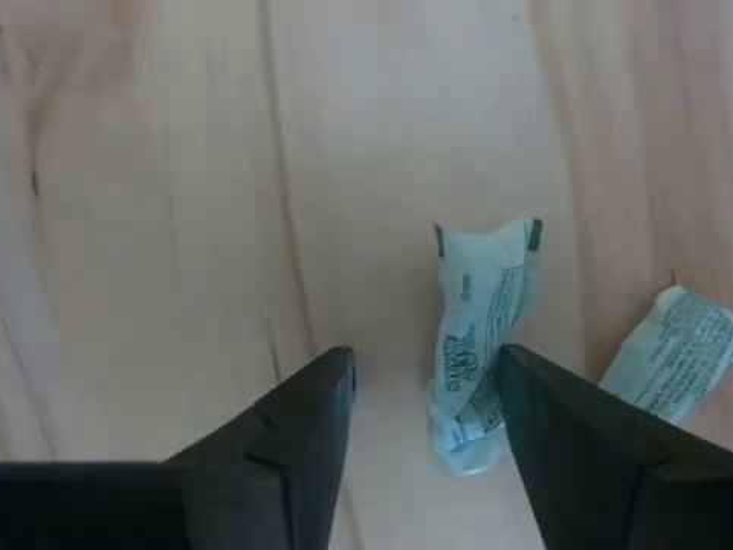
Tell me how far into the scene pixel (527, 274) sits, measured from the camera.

About 10.3 cm from the camera.

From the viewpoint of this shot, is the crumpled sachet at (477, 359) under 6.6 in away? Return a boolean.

True

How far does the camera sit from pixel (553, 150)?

10.2 cm, roughly.

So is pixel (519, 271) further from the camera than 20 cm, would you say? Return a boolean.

False

